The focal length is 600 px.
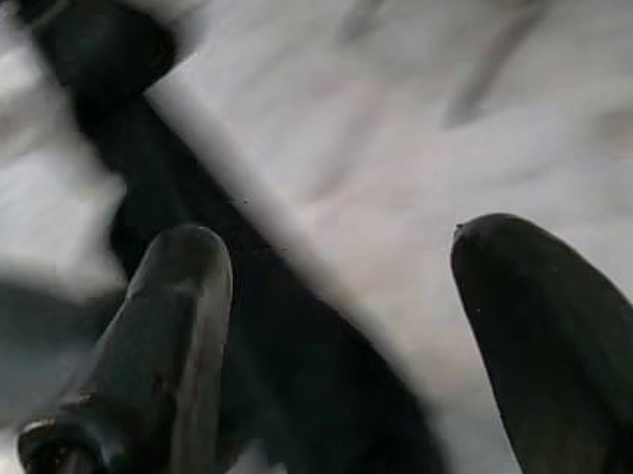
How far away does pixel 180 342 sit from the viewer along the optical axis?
0.219 ft

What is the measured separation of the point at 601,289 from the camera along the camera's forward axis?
0.075m

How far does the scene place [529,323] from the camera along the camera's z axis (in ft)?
0.255

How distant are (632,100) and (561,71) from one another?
123 mm

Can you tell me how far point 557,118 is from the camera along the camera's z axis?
93.0 centimetres

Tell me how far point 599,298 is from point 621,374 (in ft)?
0.038

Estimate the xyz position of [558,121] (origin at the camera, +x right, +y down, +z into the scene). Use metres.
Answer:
(0.375, -0.179, 0.926)

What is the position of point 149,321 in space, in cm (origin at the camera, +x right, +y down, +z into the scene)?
(-1.9, 1.0, 6.8)

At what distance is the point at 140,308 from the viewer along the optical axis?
71mm

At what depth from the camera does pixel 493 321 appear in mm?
89

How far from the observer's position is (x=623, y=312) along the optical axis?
0.070 metres

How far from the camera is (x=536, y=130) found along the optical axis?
93.0 centimetres

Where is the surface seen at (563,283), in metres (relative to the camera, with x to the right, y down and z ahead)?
(0.031, 0.006, 0.077)

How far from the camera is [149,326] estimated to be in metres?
0.067

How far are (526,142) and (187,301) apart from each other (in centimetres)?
93.0
